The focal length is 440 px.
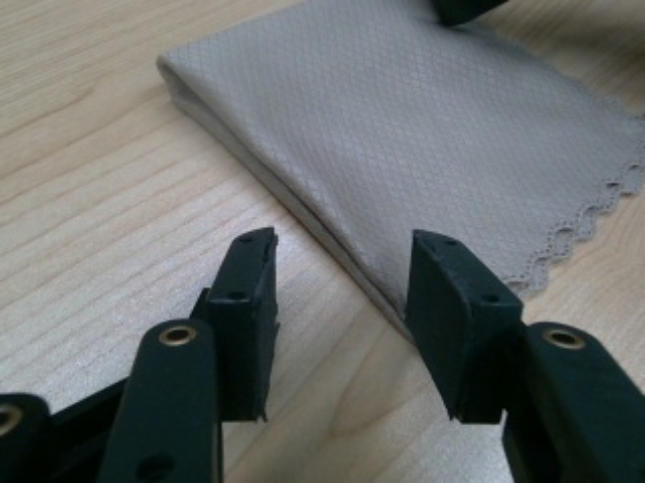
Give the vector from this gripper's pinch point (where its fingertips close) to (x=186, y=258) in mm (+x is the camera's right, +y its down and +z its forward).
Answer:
(-40, -2, 0)

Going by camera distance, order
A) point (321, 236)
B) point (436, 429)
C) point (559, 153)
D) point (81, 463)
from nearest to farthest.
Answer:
point (81, 463) < point (436, 429) < point (321, 236) < point (559, 153)

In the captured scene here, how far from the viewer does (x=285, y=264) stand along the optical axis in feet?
0.382

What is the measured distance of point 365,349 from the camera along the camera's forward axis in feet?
0.350

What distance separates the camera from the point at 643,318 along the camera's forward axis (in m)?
0.122

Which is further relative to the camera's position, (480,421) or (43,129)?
(43,129)

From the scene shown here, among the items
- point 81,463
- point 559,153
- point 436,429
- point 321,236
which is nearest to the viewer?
point 81,463

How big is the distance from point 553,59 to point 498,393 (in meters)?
0.161

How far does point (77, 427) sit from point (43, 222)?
75 mm

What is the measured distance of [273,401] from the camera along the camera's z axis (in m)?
0.097

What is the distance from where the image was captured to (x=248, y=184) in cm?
12.9

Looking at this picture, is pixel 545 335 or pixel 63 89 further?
pixel 63 89

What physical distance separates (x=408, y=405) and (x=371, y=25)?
0.428ft

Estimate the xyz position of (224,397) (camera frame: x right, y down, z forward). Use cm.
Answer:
(-1.6, 2.5, 7.0)

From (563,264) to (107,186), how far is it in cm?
13.2

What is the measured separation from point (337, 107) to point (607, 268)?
93mm

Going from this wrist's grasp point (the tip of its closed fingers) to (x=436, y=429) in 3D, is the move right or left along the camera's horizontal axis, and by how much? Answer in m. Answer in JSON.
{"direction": "right", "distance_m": 0.021}

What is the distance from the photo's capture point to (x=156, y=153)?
130mm

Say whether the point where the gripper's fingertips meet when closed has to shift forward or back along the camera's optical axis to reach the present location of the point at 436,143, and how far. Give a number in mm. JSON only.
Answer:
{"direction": "forward", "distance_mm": 33}

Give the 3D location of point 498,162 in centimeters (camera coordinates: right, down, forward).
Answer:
(5.8, -2.6, 14.7)

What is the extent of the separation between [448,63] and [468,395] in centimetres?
13.1

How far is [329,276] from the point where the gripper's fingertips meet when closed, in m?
0.005

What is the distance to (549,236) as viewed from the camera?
133 mm

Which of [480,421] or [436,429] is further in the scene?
[436,429]

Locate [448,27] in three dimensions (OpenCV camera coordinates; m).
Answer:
(0.050, -0.085, 0.174)

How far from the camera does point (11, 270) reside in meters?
0.105

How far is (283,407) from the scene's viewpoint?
0.097 m
